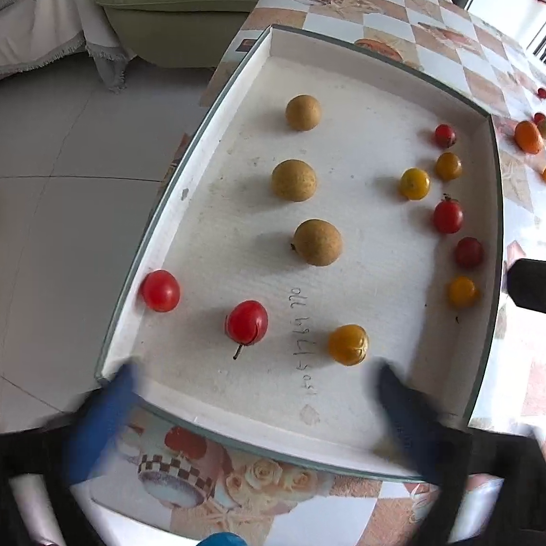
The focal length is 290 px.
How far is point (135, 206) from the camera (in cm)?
78.7
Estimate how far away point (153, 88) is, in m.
0.874
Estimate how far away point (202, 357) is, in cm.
16.5
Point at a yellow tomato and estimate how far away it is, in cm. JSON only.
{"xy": [347, 344], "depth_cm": 14.5}
